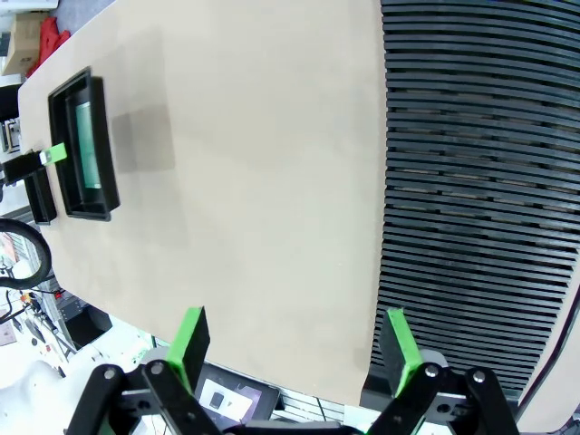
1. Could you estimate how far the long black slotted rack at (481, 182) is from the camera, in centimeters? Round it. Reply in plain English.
Somewhere near 22 cm.
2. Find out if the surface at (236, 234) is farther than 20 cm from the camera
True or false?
True
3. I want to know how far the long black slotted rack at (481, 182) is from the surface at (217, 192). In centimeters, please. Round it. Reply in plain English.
roughly 28 cm
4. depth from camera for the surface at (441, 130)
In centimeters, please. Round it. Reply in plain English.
22 cm.
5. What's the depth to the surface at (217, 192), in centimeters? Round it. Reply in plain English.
It's roughly 38 cm from the lens.
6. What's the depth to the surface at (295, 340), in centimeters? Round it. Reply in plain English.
It's 40 cm away.
